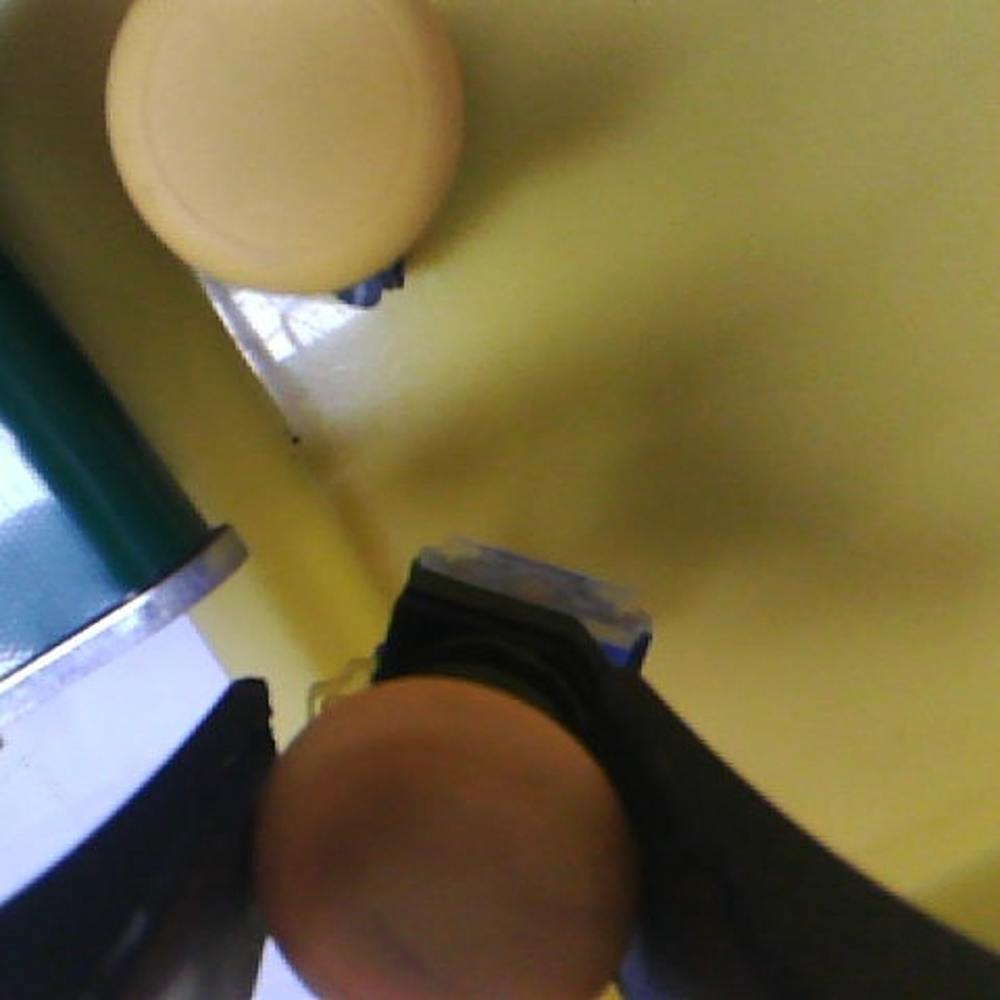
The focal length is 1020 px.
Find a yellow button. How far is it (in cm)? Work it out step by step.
Location: (288, 130)
Edge pixels: (111, 146), (459, 146)
Size in the image = 459 - 111 = 348 px
True size ≈ 3.9 cm
Distance from the camera = focal length · true size / size in the image = 1020 · 3.9 / 348 = 11.4 cm
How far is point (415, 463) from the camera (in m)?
0.198
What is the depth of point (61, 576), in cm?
13.1
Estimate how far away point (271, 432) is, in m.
0.193
